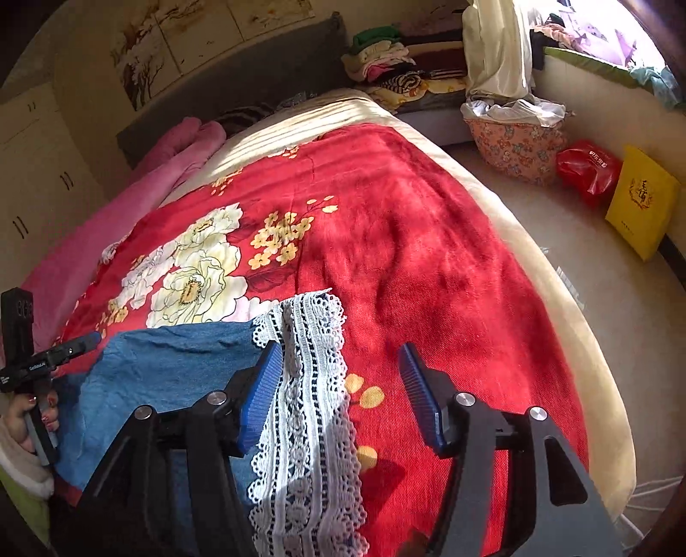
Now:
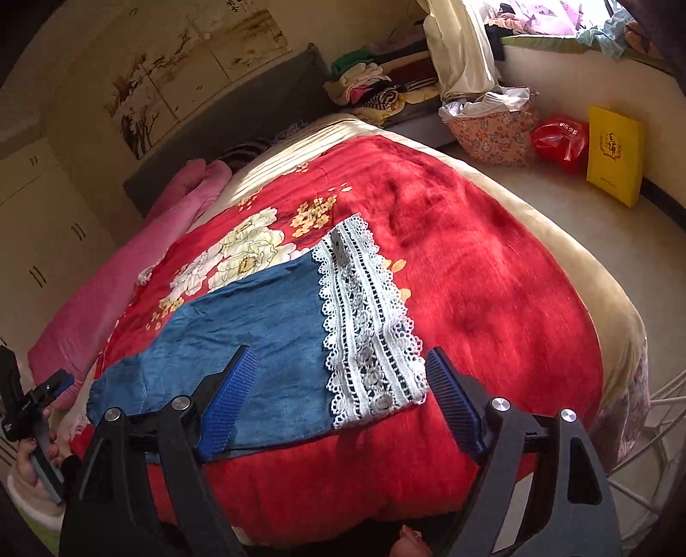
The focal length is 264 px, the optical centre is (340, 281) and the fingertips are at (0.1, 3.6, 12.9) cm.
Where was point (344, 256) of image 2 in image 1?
[294, 362]
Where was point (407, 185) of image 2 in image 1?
[416, 236]
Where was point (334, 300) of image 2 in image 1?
[269, 430]
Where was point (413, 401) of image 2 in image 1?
out of view
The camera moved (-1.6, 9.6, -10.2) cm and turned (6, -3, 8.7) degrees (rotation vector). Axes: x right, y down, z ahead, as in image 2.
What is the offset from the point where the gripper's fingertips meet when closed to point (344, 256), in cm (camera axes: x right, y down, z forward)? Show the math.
In image 1: (294, 362)
Lens distortion: small
With the camera's turn undone = (294, 362) rotated by (-6, 3, -8.7) degrees = (322, 398)
Shift in y = 398 - 256 = 142 px
Pixels from centre = 398 - 281 = 117 px
Depth = (focal length * move down - pixels from centre * move ahead) / shift = (264 * 9.6 - 117 * (-10.2)) / 142 = (2534.4 - (-1193.4)) / 142 = 3727.8 / 142 = 26.3 cm
Right of the camera = (x - centre x) * depth / focal length = (344 - 340) * 26.3 / 264 = 0.4 cm
Down from the camera = (y - centre y) * depth / focal length = (256 - 281) * 26.3 / 264 = -2.5 cm
From the fingertips = (right, down, depth) - fingertips = (0.4, -2.5, 26.3) - (0.1, 3.6, 12.9) = (0.3, -6.1, 13.4) cm
If I closed now, would that point be between the fingertips? no
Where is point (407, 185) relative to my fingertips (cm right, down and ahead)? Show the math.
In image 1: (416, 236)
Lens distortion: too large to triangulate
Depth by eye ~ 31.0 cm
Right of the camera ~ 8.4 cm
Down from the camera ~ -12.1 cm
From the fingertips = (right, down, depth) - fingertips = (8.4, -12.1, 31.0) - (0.1, 3.6, 12.9) = (8.3, -15.7, 18.1) cm
If I closed now, would that point be between the fingertips? no
